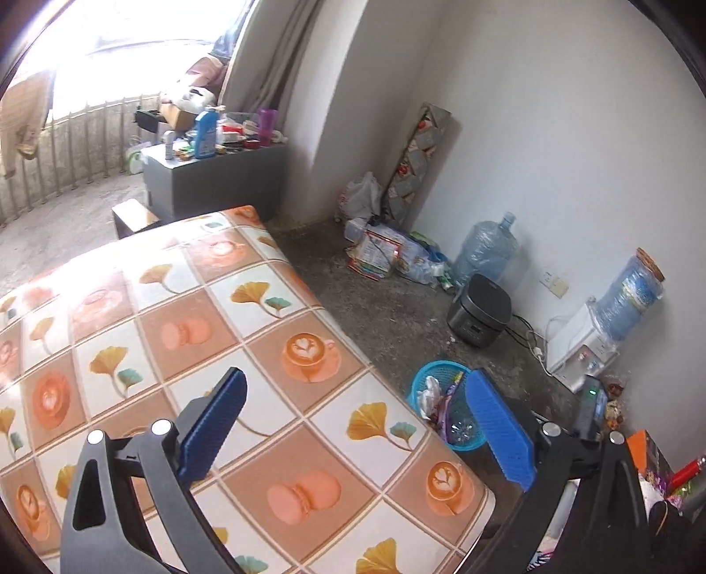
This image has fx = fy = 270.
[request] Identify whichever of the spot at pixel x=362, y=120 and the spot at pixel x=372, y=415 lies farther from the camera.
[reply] The spot at pixel x=362, y=120
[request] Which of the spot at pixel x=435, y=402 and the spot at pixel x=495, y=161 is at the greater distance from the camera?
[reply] The spot at pixel x=495, y=161
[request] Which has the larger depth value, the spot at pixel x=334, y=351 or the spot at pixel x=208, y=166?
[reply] The spot at pixel x=208, y=166
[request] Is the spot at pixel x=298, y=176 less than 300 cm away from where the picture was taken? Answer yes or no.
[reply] Yes
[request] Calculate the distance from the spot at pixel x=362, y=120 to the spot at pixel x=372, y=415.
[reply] 132.3 cm
